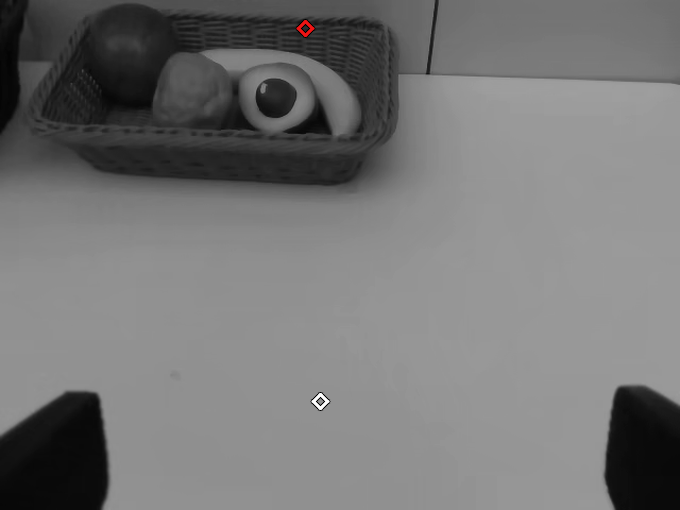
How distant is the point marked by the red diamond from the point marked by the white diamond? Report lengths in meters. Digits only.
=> 0.372
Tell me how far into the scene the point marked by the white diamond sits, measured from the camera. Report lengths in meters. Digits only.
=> 0.413
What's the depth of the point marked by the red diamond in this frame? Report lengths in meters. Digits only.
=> 0.614
